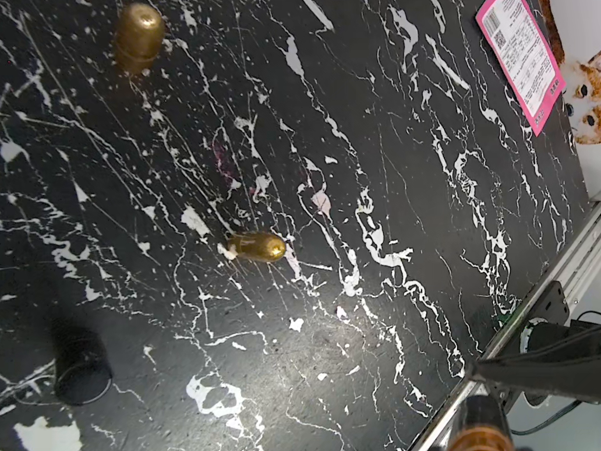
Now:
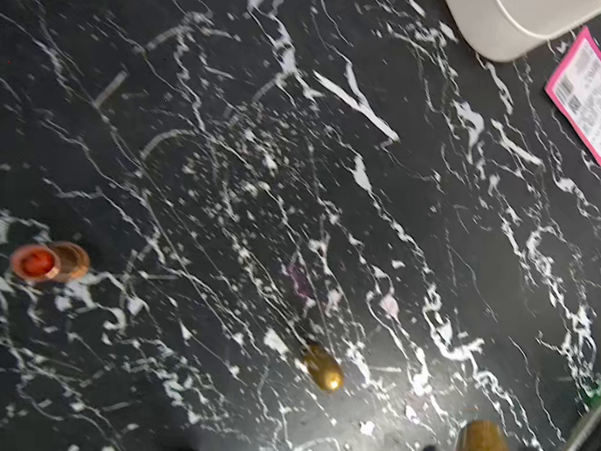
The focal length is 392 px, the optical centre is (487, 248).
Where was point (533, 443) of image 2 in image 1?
[455, 352]
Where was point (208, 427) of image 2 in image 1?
[111, 307]
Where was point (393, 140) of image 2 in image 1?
[328, 29]
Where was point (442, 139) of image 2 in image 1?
[378, 42]
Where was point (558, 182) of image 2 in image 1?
[483, 111]
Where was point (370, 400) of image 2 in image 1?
[299, 296]
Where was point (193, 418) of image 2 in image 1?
[91, 295]
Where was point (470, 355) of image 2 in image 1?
[400, 263]
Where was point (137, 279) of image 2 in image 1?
[12, 120]
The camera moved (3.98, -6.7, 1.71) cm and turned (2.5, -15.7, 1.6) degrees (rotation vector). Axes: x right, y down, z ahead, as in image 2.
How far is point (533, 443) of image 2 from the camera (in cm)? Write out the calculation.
Same point in image 1: (455, 352)
Lens distortion: small, but non-square pixels can throw off triangulation
Depth ≈ 42.9 cm
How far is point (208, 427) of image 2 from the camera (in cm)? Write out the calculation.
Same point in image 1: (111, 307)
Lens distortion: small, but non-square pixels can throw off triangulation
Depth ≈ 27.7 cm
